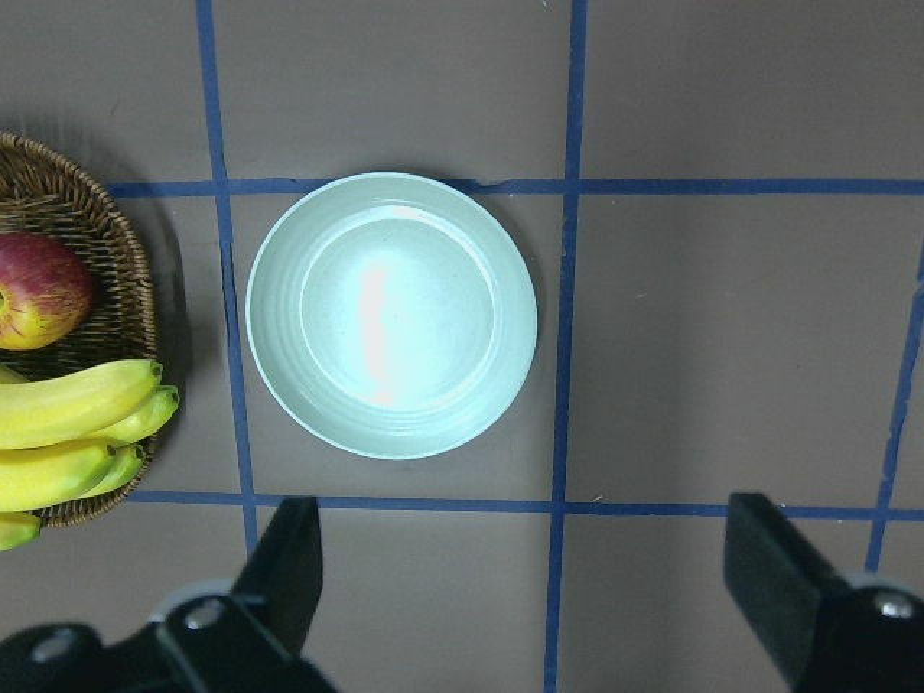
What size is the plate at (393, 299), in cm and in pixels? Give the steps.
Real size ≈ 19.7 cm
Edges: (246, 315), (536, 315)
Size in the image = 536 − 246 = 290 px
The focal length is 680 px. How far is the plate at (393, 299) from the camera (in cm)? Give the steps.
Distance = focal length × real size / size in the image = 680 × 19.7 / 290 = 46.2 cm
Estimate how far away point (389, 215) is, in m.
0.451
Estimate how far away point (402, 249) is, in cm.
45.9
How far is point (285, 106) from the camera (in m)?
0.446
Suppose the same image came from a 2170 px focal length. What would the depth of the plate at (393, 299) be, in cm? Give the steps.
Distance = focal length × real size / size in the image = 2170 × 19.7 / 290 = 147.4 cm
